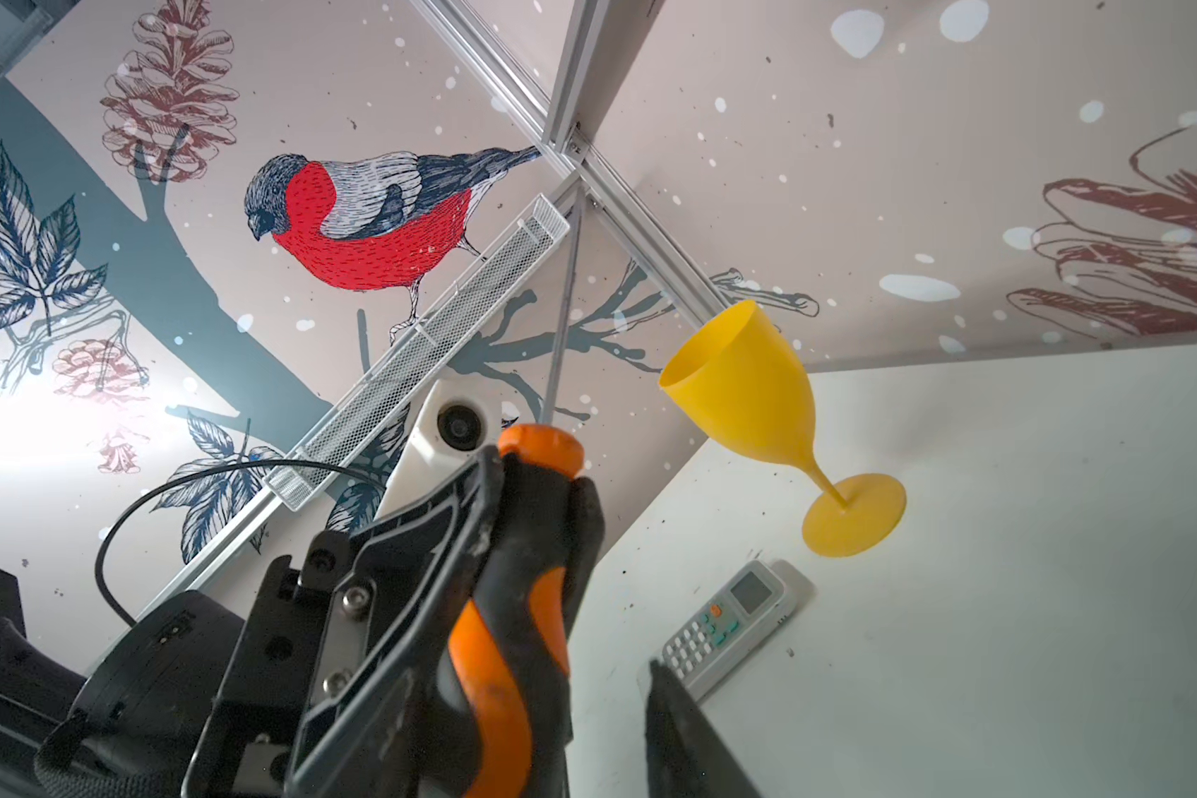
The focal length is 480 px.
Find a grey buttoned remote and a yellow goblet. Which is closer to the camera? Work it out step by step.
Grey buttoned remote: pixel (749, 607), depth ≈ 34.4 cm
Yellow goblet: pixel (735, 378), depth ≈ 29.9 cm
Comparison: 29.9 < 34.4
Closer to the camera: yellow goblet
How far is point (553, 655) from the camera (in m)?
0.09
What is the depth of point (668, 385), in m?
0.35
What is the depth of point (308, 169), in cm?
63.4
